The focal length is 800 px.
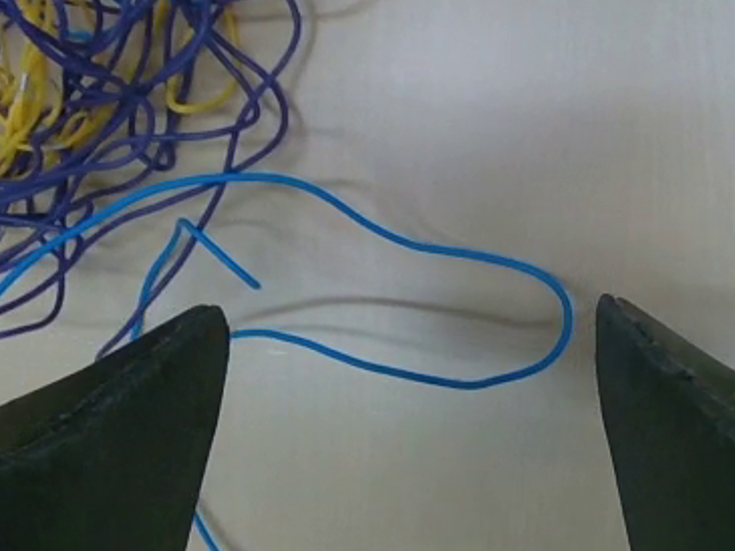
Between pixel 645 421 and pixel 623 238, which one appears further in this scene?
pixel 623 238

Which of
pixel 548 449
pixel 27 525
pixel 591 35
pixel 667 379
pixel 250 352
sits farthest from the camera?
pixel 250 352

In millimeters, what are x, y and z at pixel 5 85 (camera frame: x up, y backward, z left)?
(50, -214, 95)

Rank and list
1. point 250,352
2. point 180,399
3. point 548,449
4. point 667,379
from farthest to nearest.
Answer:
1. point 250,352
2. point 548,449
3. point 180,399
4. point 667,379

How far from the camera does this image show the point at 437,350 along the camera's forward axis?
8.09 inches

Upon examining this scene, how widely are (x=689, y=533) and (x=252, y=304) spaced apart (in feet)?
0.484

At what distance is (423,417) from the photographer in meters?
0.210

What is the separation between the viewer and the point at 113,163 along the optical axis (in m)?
0.219

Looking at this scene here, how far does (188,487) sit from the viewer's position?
0.132 metres

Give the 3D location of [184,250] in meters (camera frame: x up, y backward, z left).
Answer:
(0.007, -0.229, 0.051)

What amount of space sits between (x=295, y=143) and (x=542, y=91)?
2.63 inches

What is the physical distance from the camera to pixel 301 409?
0.223 metres

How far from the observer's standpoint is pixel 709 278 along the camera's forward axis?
17.8 cm

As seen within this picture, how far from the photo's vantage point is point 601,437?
7.60 inches

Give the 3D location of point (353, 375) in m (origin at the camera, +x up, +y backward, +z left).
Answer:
(-0.026, -0.216, 0.003)

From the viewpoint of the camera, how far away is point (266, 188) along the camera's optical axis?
0.217m

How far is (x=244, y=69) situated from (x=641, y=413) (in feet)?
0.467

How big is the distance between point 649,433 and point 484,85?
0.103 meters

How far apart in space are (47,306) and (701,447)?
8.26 inches

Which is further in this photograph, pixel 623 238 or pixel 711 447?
pixel 623 238

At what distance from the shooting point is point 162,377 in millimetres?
119

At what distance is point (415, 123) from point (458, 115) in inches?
0.44

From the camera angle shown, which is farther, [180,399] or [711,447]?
[180,399]
